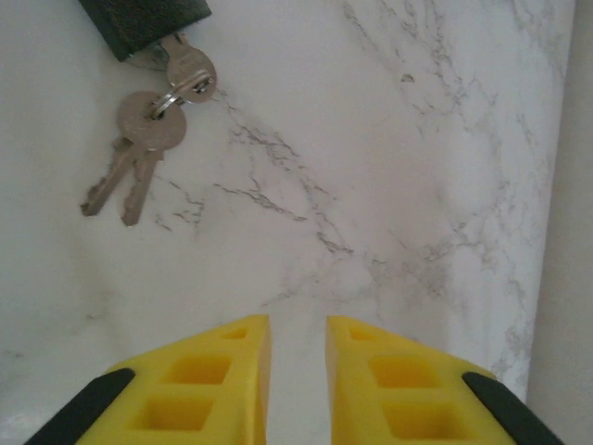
As for pixel <408, 16> and pixel <99, 147>, the farther away is pixel <408, 16>.
The camera sees pixel <498, 16> at a depth of 30.3 cm.
As far as I can tell, pixel <181, 326> is 12.0 cm from the camera.
The straight-line distance between pixel <243, 206> and pixel <222, 133> is 2.7 cm.
The depth of pixel <222, 133> is 12.5 cm.
Relative to the camera, pixel <152, 315> sits at a depth of 11.3 cm.
